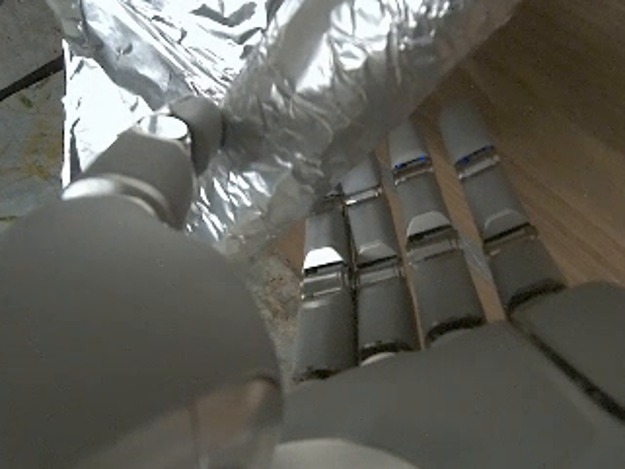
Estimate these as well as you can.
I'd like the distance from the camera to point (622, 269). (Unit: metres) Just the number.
0.194
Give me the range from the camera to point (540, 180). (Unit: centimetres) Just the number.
20.4
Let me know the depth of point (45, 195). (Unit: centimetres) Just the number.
61.5
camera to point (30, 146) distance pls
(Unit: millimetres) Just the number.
669
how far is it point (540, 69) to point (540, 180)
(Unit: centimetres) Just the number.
4.9
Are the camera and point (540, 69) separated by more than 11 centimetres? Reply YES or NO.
YES
